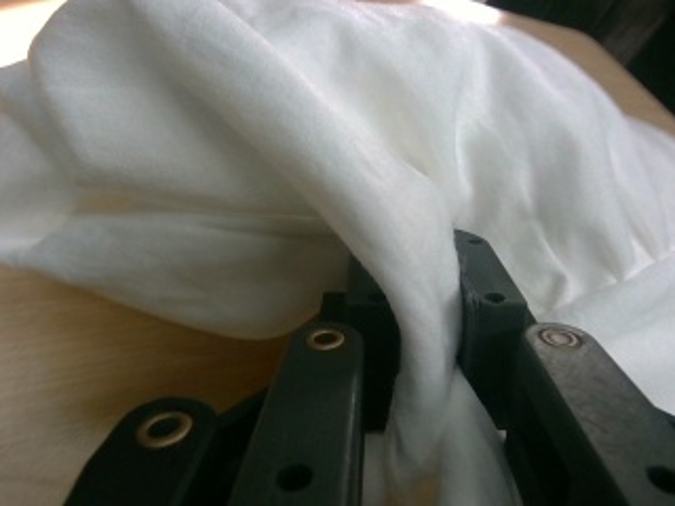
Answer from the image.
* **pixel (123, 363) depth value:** 14.4 centimetres
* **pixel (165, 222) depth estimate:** 10.4 centimetres
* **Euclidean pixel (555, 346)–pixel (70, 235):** 10.1 centimetres
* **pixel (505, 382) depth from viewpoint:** 7.8 centimetres
